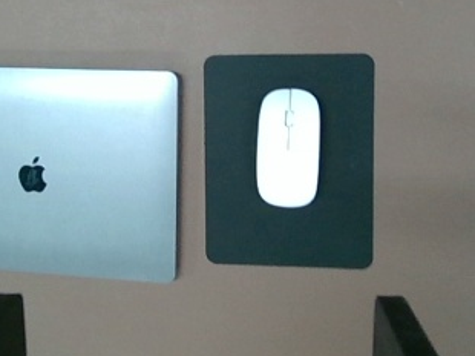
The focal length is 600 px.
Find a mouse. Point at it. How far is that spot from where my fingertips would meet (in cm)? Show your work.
Where the fingertips would meet: pixel (198, 326), depth ≈ 16.4 cm
Mouse: pixel (287, 149), depth ≈ 57.5 cm
Ahead = object depth - fingertip depth = 57.5 - 16.4 = 41.1 cm
Right of the fingertips ≈ 6.0 cm
Down from the fingertips ≈ -1.6 cm
Total distance = √(ahead² + right² + down²) = √(41.1² + 6.0² + (-1.6)²) = 41.6 cm
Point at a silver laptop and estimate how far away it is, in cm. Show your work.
Position in the image: (36, 171)
Edge pixels: (34, 271), (39, 70)
Size in pixels = √((39 - 34)² + (271 - 70)²) = 201 px
Physical size ≈ 20.9 cm
Depth = focal length · physical size / size in pixels = 600 · 20.9 / 201 = 62.4 cm
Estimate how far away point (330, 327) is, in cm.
58.7
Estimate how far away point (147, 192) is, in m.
0.593
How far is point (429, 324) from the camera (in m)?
0.574
